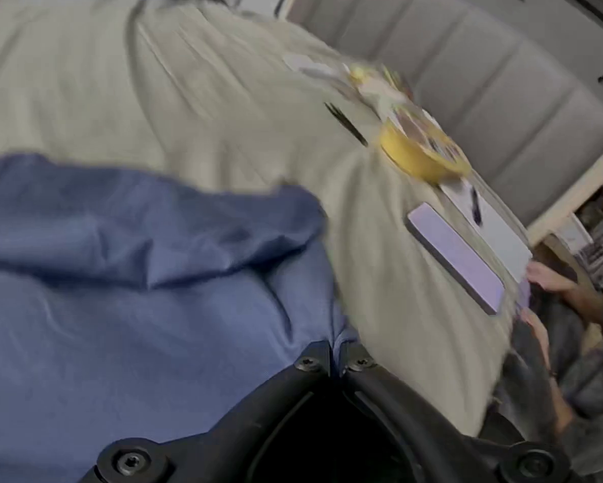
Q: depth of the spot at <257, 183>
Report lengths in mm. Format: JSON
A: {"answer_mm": 251}
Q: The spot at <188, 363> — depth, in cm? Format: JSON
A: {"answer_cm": 13.3}
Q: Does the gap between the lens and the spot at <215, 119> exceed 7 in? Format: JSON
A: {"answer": true}
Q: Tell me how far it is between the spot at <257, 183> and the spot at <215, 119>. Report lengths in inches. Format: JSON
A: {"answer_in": 4.0}
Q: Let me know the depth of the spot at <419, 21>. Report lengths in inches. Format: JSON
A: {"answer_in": 22.2}
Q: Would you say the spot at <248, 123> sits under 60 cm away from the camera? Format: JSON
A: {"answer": true}
